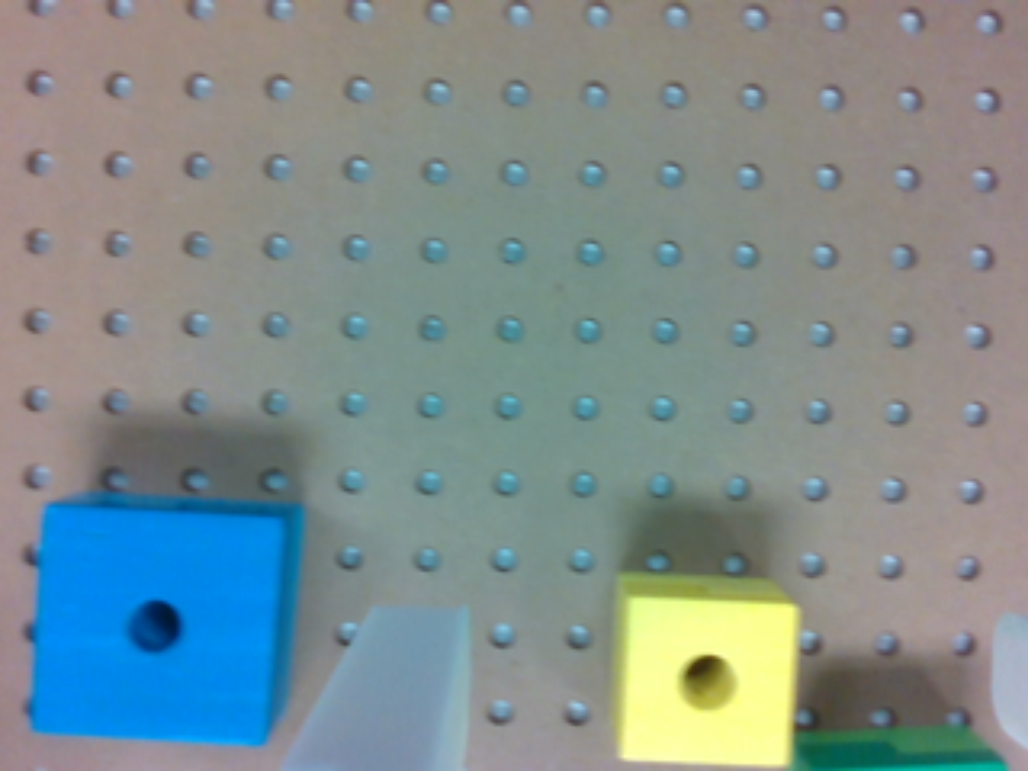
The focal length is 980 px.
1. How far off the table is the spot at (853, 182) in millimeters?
0
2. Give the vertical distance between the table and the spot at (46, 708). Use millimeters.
30
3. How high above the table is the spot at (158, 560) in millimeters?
29
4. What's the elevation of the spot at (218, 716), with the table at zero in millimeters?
29
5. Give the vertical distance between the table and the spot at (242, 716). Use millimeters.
29
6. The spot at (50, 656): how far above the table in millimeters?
30
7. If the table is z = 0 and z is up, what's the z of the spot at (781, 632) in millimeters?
30
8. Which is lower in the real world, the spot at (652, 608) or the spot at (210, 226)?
spot at (210, 226)
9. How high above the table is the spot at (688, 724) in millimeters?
29
